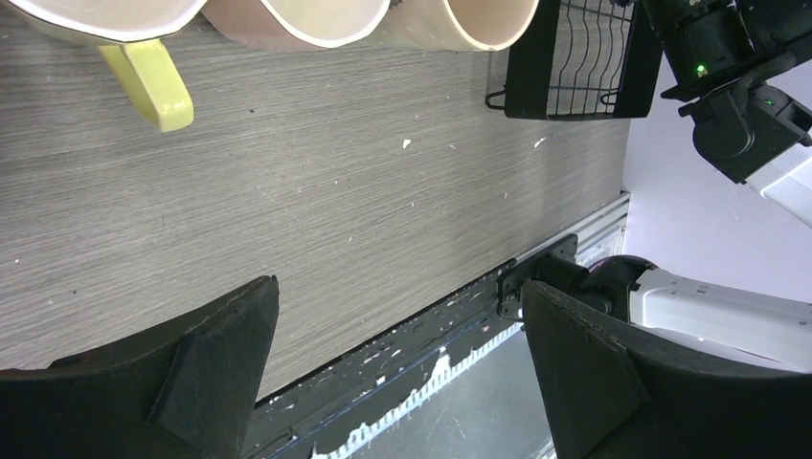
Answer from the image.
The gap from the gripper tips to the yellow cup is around 13.4 cm.
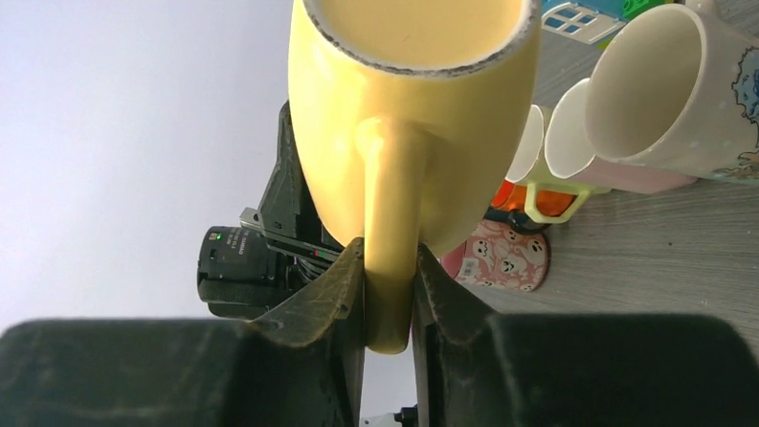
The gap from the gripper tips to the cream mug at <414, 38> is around 8.1 cm.
